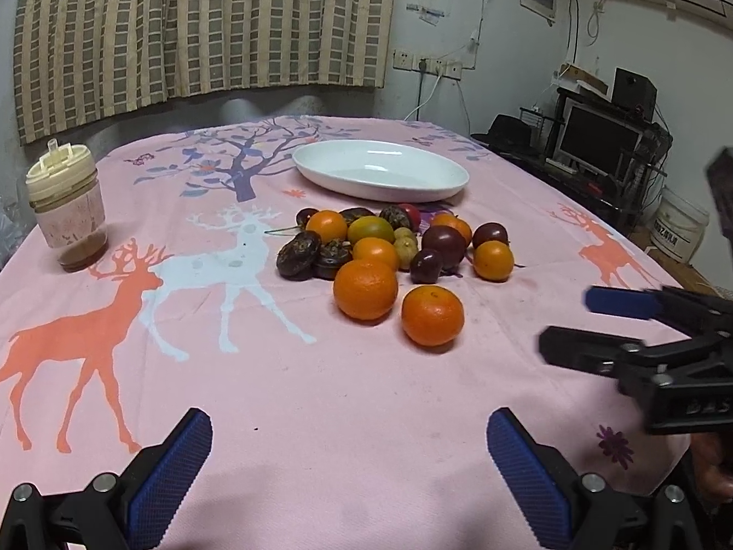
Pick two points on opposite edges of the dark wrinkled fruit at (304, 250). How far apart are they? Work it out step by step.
Actual span ≈ 4.3 cm
Edge pixels: (279, 273), (319, 238)
Apparent span = sqrt((319 - 279)^2 + (273 - 238)^2) = 53 px
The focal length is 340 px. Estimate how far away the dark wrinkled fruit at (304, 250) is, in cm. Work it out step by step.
Depth = focal length * actual span / apparent span = 340 * 4.3 / 53 = 27.6 cm
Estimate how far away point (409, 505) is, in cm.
14.0
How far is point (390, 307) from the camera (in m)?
0.234
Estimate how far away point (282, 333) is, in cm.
22.3
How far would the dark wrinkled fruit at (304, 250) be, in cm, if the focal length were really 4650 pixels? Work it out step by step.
Depth = focal length * actual span / apparent span = 4650 * 4.3 / 53 = 377.3 cm
